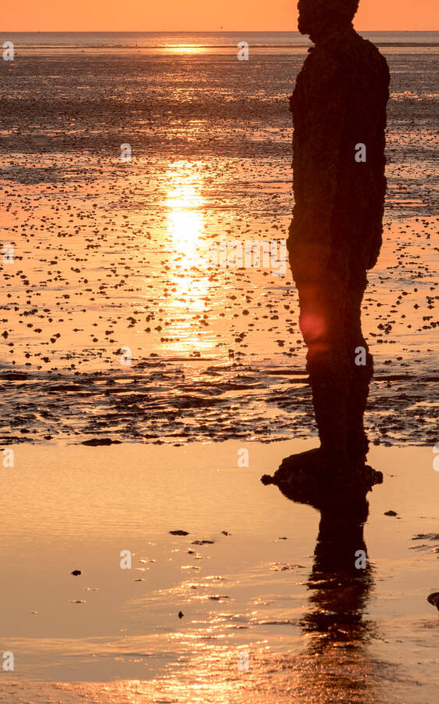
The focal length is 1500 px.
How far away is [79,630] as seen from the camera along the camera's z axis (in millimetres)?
12742

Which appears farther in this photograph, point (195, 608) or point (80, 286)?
point (80, 286)

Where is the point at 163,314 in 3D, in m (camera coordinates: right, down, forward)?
(-0.97, -0.66, 26.11)

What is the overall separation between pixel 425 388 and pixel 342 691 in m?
9.45

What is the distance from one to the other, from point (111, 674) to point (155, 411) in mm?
7868

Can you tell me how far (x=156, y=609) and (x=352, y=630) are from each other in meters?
1.74

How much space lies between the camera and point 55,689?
11.6 meters

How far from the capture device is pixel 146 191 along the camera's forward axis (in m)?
48.3

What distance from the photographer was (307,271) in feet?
55.7

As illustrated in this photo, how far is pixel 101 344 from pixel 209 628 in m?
11.2

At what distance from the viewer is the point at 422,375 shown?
69.8 ft

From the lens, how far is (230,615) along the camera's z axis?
13.1 metres

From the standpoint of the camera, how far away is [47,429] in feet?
61.6

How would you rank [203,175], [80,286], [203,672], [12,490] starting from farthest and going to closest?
[203,175] → [80,286] → [12,490] → [203,672]

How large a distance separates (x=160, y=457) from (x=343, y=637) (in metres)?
5.41

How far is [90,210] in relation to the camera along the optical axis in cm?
4266

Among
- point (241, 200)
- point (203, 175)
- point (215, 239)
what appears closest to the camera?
point (215, 239)

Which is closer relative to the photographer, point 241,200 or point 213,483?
point 213,483

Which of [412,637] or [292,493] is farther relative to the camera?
[292,493]

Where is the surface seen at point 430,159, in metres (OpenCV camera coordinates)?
(8.38, -7.65, 59.14)

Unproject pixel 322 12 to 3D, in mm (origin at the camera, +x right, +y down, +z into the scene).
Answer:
(1188, -3913, 17121)

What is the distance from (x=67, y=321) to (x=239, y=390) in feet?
18.4

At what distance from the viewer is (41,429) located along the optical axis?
18796 millimetres
